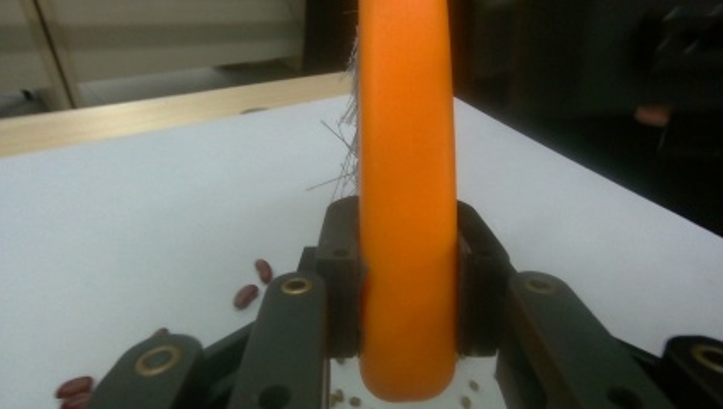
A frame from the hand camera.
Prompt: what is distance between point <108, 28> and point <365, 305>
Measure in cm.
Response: 146.3 cm

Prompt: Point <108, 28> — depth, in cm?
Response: 115.8 cm

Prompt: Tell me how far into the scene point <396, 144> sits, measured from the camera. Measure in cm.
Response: 8.0 cm

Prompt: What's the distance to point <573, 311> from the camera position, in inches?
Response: 2.5 in

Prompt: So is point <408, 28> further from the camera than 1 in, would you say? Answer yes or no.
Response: yes

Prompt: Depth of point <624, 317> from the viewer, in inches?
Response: 9.9 in

